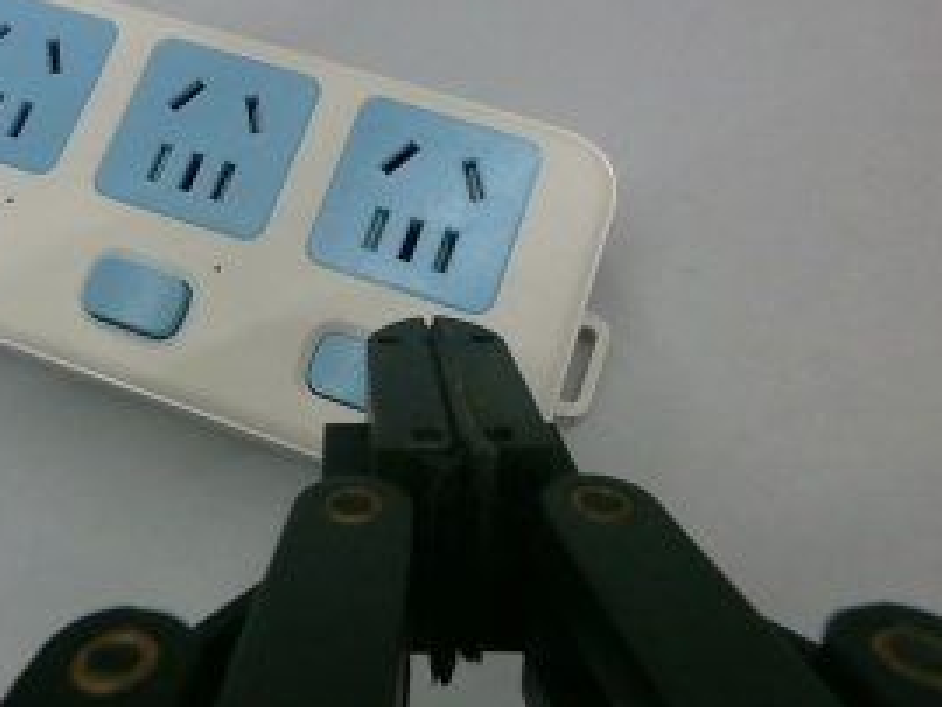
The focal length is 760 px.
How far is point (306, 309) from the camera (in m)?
0.131
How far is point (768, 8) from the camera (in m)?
0.173
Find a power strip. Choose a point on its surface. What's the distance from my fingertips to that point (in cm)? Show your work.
Where the fingertips would meet: pixel (432, 379), depth ≈ 11.4 cm
Power strip: pixel (159, 197), depth ≈ 13.8 cm
Ahead = object depth − fingertip depth = 13.8 − 11.4 = 2.4 cm
Right of the fingertips ≈ -4.7 cm
Down from the fingertips ≈ -3.1 cm
Total distance = √(ahead² + right² + down²) = √(2.4² + (-4.7)² + (-3.1)²) = 6.1 cm
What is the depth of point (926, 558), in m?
0.144
